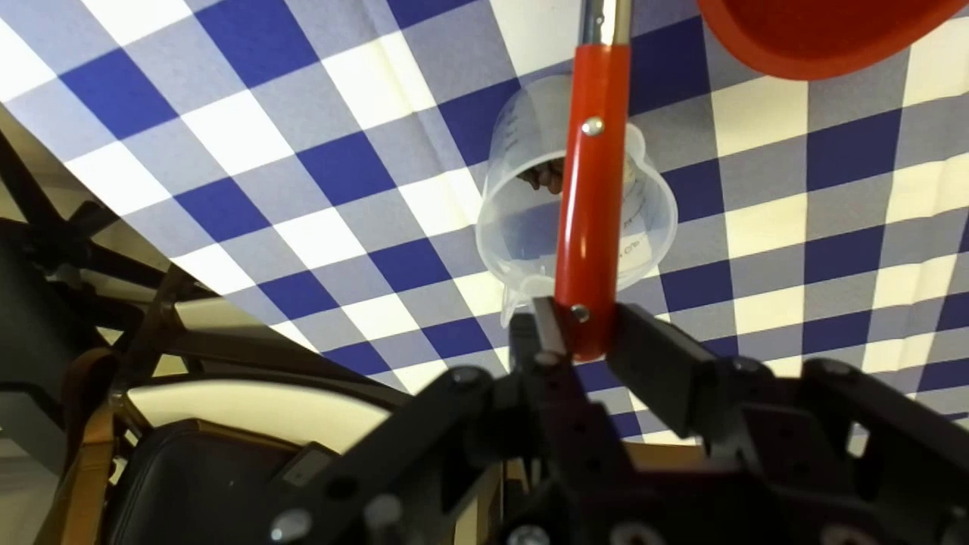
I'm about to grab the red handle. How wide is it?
Somewhere near 1.6 centimeters.
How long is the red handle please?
It comes to about 8.8 centimeters.
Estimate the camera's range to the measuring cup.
Around 34.0 centimeters.
